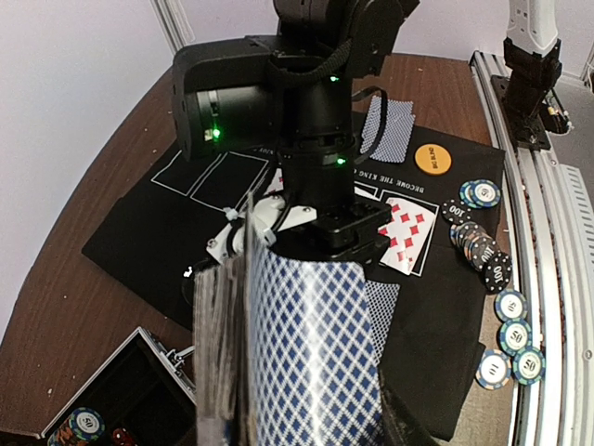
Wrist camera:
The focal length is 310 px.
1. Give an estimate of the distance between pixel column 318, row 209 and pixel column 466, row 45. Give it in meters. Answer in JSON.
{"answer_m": 0.600}
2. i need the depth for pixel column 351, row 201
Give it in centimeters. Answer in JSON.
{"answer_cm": 23.4}
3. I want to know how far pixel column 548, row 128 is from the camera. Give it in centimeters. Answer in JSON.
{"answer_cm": 39.4}
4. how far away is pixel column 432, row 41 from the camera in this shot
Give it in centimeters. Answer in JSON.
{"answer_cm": 54.3}
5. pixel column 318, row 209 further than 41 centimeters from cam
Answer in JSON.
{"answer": false}
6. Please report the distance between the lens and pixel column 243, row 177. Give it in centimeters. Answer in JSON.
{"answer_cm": 40.8}
